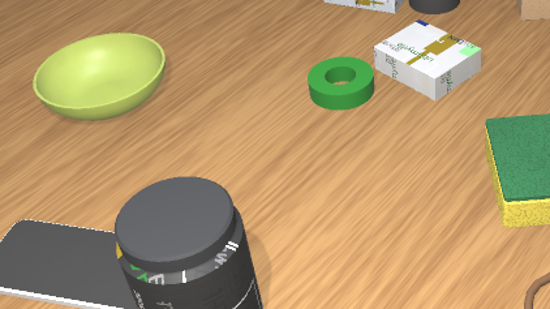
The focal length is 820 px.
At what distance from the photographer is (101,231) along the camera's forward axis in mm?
719

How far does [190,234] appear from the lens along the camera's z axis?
0.538 metres

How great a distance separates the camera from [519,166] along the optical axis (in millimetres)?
665

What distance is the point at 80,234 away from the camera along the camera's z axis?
2.365 ft

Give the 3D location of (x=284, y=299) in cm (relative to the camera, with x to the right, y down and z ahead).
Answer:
(0.8, 11.3, 64.2)

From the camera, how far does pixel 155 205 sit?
0.564 metres

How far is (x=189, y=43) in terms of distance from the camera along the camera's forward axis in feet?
3.110

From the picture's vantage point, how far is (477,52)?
0.813 metres

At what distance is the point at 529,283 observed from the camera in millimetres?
617

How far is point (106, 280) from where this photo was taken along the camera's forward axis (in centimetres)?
67.4

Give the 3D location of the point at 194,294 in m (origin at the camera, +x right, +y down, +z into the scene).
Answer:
(-0.052, 0.092, 0.543)

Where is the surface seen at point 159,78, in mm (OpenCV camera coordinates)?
(-115, -76, 841)
